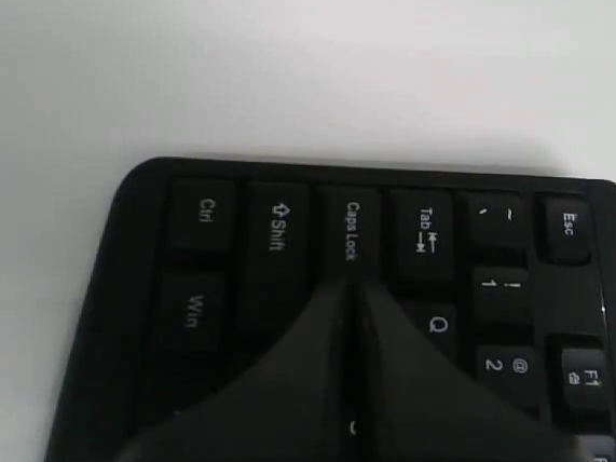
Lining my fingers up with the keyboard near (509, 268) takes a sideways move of 41 mm to the right.
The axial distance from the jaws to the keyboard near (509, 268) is 20 mm.
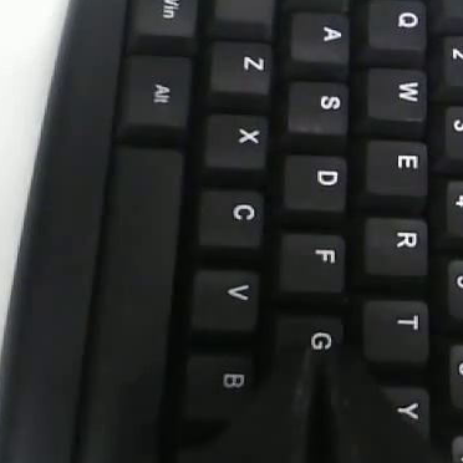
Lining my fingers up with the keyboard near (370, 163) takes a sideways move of 13 mm to the right.
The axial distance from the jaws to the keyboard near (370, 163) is 42 mm.
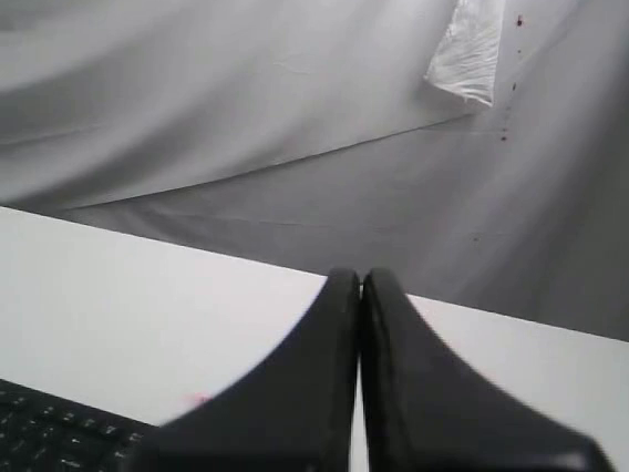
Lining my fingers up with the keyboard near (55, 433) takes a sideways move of 235 mm to the left.
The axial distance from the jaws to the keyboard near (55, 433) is 241 mm.
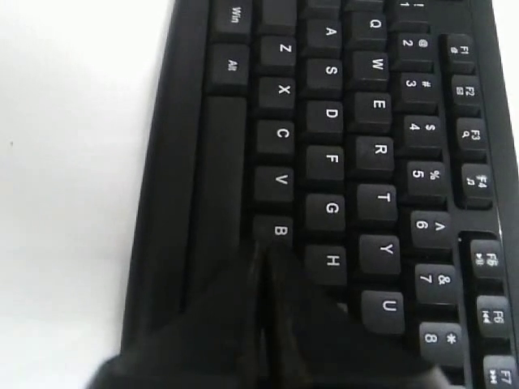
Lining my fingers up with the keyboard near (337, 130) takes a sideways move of 30 mm to the right.
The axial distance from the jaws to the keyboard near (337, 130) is 51 mm.
